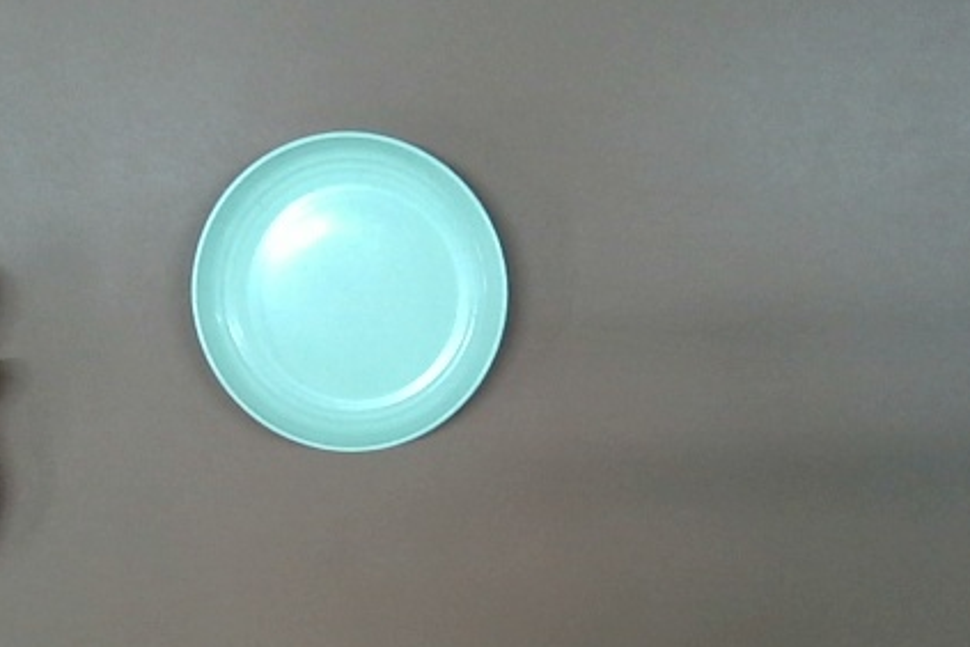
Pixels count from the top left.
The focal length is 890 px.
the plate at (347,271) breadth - 0.197 m
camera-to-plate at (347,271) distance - 0.575 m
